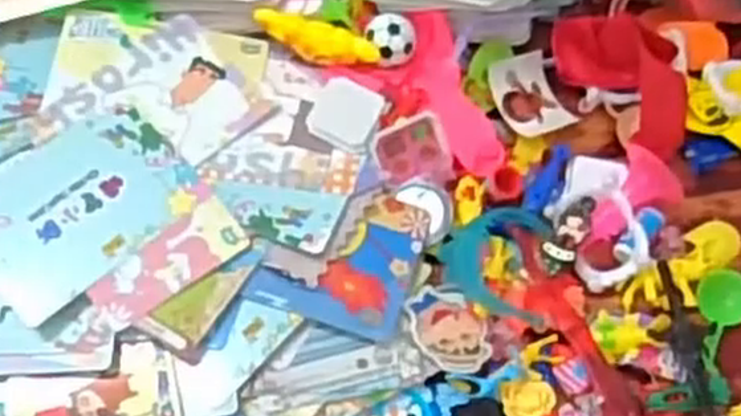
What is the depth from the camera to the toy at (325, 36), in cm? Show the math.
Edge pixels: (253, 21), (382, 60)
Actual size across the view: about 5.7 cm
Apparent size = sqrt((382 - 253)^2 + (60 - 21)^2) = 135 px
Focal length: about 1010 px
Distance = focal length * actual size / apparent size = 1010 * 5.7 / 135 = 42.6 cm
